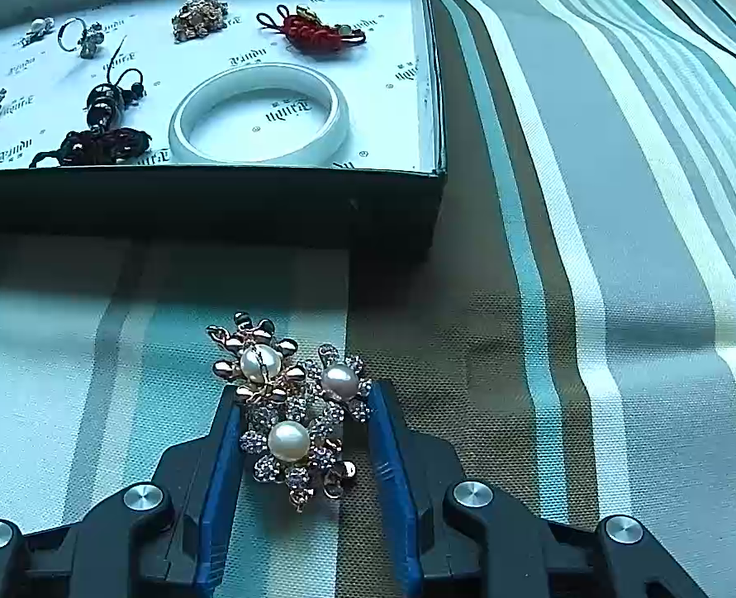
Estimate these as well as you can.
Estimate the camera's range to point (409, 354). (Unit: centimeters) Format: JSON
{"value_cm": 13.6}
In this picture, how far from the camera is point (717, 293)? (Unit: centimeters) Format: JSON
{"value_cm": 14.7}
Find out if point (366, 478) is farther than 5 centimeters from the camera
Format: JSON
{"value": true}
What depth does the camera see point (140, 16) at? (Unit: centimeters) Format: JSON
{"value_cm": 24.0}
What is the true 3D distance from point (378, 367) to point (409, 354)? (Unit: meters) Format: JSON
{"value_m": 0.009}
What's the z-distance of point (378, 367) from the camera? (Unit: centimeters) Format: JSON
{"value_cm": 13.3}
